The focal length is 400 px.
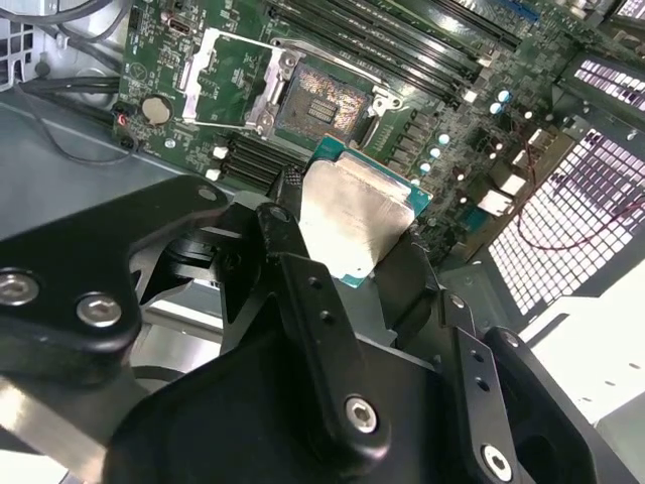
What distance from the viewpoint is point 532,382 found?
0.100m

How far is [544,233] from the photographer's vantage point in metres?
0.270

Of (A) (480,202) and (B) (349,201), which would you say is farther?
(A) (480,202)

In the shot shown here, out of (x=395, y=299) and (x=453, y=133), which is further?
(x=453, y=133)

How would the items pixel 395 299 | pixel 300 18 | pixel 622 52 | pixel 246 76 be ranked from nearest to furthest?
pixel 395 299
pixel 622 52
pixel 300 18
pixel 246 76

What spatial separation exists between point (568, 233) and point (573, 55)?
12.5 cm

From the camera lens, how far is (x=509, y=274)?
0.288 metres

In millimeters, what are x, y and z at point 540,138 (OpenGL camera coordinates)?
(161, 74, -290)

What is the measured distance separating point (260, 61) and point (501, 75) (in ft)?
0.557

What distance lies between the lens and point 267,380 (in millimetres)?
69

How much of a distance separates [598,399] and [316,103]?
0.524 meters

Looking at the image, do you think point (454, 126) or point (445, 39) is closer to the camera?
point (445, 39)

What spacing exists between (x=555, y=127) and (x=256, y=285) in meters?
0.286

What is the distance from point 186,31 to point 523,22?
0.725 ft

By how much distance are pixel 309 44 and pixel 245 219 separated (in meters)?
0.205

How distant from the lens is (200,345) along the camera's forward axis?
39.5 cm

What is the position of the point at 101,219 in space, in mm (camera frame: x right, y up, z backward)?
(-43, 4, -78)

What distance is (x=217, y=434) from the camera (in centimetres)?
5.8

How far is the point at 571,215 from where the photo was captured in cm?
25.3

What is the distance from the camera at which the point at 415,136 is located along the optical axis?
30.2 cm

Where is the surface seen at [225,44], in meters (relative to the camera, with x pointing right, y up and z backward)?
(-0.066, 0.134, -0.273)

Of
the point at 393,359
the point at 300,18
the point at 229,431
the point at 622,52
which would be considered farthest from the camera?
the point at 300,18

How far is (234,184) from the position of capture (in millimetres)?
332
